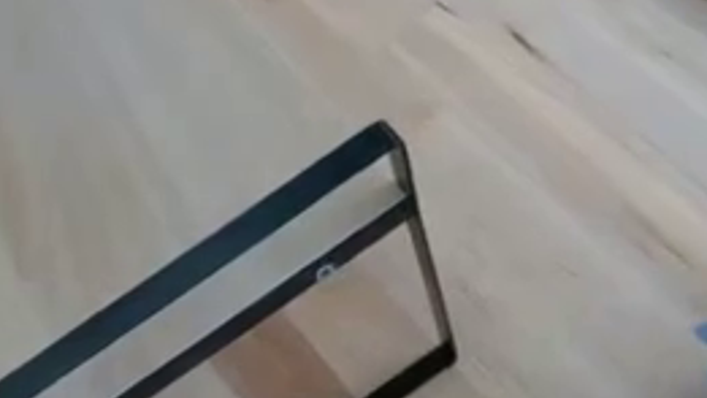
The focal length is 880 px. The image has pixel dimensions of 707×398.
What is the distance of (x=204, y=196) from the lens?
0.291m

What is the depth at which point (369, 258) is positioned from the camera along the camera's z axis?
436 millimetres

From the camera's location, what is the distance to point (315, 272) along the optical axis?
287mm

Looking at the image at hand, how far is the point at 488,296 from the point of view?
0.416 meters

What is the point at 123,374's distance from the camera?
0.272 m

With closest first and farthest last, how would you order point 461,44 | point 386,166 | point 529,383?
point 386,166
point 529,383
point 461,44

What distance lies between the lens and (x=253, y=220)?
10.41 inches

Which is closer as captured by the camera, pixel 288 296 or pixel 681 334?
pixel 288 296

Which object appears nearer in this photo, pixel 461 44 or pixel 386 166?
pixel 386 166

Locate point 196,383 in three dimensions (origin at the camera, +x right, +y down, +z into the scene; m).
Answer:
(-0.077, 0.090, 0.417)

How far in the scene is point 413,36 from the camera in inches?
19.68

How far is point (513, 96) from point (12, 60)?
0.817ft

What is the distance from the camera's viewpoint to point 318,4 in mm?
525

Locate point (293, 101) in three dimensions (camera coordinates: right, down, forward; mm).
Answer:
(-21, -33, 305)

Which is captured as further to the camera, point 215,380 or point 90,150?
point 215,380

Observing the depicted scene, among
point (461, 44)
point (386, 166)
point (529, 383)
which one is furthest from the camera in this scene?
point (461, 44)

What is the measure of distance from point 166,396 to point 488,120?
0.702 feet

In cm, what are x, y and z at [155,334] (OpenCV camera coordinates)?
(-6.4, 4.4, 27.5)

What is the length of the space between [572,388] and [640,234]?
8.0cm

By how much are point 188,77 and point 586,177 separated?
0.209m

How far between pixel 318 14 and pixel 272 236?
0.885 feet

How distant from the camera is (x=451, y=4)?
50.7cm

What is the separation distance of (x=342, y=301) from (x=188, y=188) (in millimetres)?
151
